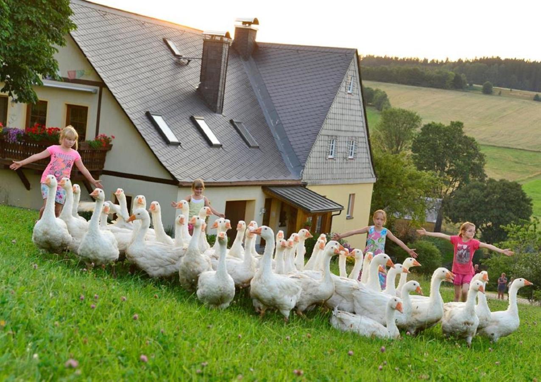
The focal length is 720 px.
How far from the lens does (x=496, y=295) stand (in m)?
41.8

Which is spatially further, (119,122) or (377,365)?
(119,122)

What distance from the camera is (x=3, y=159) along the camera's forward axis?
2495 centimetres

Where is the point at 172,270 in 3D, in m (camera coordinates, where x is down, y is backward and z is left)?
(1.21, -11.02, 1.50)

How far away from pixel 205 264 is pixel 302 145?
2261cm

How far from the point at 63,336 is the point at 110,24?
24.4 meters

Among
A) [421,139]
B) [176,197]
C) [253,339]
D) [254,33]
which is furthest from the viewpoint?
[421,139]

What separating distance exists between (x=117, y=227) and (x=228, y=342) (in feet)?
18.5

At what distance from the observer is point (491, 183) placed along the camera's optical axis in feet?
226

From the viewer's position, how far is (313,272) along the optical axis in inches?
458

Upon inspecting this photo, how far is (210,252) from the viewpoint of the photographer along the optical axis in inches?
456

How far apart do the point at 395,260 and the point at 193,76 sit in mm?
20072

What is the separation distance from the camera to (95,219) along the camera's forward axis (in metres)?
10.6

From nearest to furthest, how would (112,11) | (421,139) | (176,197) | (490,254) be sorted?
(176,197)
(112,11)
(490,254)
(421,139)

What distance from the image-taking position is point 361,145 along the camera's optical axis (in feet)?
130

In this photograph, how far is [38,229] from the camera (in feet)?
35.0

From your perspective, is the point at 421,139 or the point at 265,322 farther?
the point at 421,139

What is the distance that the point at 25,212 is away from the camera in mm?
19375

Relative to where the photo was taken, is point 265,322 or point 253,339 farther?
point 265,322

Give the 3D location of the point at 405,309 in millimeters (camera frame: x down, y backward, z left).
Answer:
(1764, -10742, -2011)

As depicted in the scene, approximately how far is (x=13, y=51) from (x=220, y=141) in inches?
392

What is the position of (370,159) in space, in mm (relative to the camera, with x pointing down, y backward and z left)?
(-1784, -40750, -5664)

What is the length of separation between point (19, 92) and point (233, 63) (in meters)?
14.8
